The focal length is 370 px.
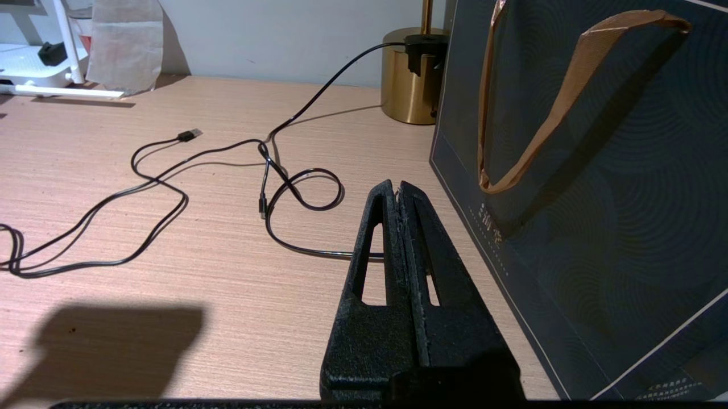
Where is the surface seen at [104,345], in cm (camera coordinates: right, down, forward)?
(-20.8, 11.2, 29.3)

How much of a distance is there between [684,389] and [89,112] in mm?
722

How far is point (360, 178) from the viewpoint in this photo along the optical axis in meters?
0.450

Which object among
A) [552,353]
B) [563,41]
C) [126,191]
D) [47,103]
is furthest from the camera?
[47,103]

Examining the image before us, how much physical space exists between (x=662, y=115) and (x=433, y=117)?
382 mm

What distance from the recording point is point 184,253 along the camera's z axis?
362 mm

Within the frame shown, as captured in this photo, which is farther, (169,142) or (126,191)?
(169,142)

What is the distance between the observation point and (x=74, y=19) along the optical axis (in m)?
0.507

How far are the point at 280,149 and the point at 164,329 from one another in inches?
10.44

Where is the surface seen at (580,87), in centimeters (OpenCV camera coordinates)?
(10.0, -5.5, 16.9)

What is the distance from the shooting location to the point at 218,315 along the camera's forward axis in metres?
0.314

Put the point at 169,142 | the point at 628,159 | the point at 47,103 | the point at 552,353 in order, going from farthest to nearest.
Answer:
the point at 47,103, the point at 169,142, the point at 552,353, the point at 628,159

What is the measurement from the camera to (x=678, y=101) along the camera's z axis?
15.8 cm

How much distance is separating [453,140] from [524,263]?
0.153m

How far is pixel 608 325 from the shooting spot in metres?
0.218

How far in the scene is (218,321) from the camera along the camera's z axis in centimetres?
31.0

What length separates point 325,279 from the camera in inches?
13.50

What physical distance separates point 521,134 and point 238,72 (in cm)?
53.4

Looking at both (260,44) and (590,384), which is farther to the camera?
(260,44)

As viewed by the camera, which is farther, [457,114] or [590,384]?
[457,114]

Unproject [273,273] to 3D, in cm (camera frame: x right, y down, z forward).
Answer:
(-8.5, 6.3, 34.7)

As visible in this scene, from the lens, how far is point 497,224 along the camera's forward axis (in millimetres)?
329

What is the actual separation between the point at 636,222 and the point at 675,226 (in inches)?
0.82
